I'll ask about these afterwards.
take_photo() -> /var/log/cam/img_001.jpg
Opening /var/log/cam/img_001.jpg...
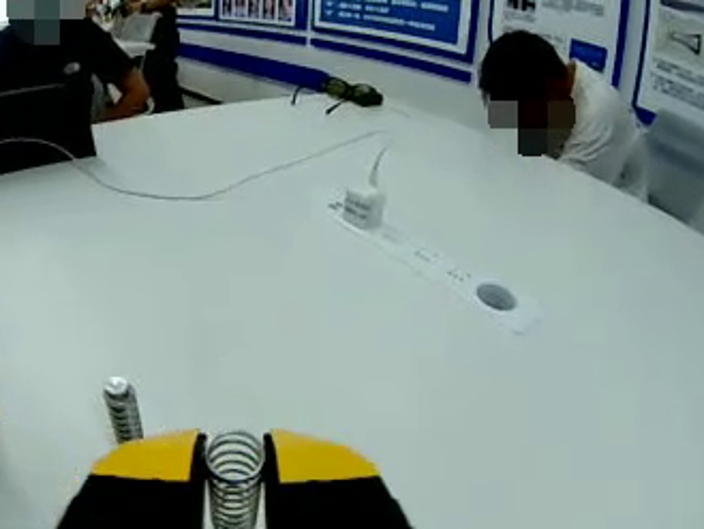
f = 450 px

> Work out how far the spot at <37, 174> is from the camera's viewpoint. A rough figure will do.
485 millimetres or so.
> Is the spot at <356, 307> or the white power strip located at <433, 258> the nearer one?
That would be the spot at <356, 307>.
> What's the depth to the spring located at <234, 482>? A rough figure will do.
Depth: 108 millimetres.
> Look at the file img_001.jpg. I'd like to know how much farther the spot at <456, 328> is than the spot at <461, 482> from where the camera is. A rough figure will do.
The spot at <456, 328> is 122 millimetres farther back.
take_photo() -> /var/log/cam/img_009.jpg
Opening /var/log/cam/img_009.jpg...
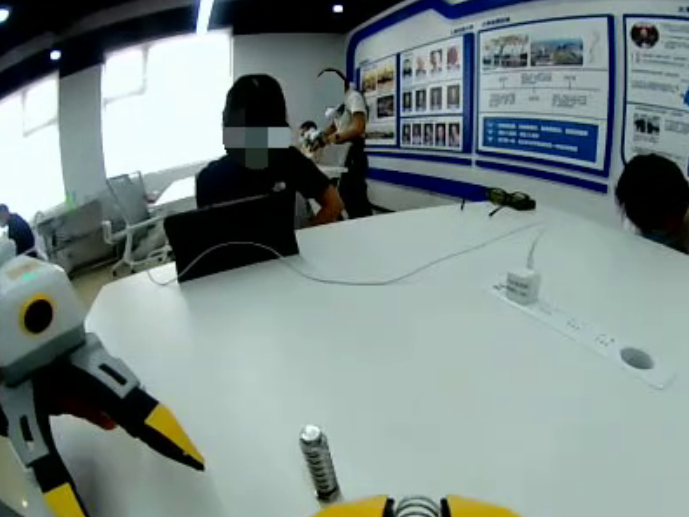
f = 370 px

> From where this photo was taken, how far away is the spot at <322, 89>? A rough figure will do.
Close to 4607 millimetres.
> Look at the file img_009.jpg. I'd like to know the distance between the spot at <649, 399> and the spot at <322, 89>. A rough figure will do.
Straight line: 5042 millimetres.
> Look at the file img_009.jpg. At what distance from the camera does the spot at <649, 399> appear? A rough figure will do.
The depth is 221 millimetres.
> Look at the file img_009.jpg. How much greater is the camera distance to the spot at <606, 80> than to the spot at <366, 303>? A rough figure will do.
Close to 1117 millimetres.
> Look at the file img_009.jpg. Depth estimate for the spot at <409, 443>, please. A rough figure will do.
The depth is 231 millimetres.
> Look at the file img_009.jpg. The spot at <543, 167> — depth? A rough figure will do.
Somewhere near 2185 millimetres.
